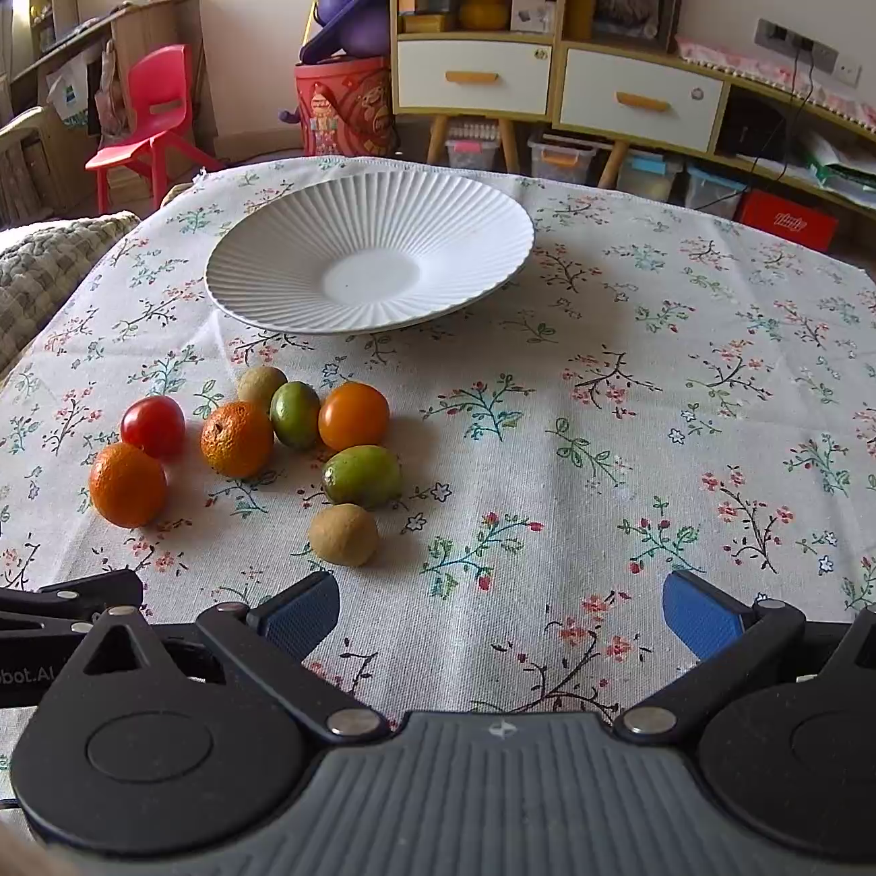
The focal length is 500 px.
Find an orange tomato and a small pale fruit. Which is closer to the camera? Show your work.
Orange tomato: pixel (353, 418), depth ≈ 21.8 cm
Small pale fruit: pixel (341, 534), depth ≈ 18.4 cm
Comparison: 18.4 < 21.8
Answer: small pale fruit
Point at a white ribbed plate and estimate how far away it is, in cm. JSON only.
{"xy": [394, 247], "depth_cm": 33.2}
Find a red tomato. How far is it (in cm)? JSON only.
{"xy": [154, 427], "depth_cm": 20.6}
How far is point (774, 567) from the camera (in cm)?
20.8
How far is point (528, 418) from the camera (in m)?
0.247
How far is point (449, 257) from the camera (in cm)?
31.2
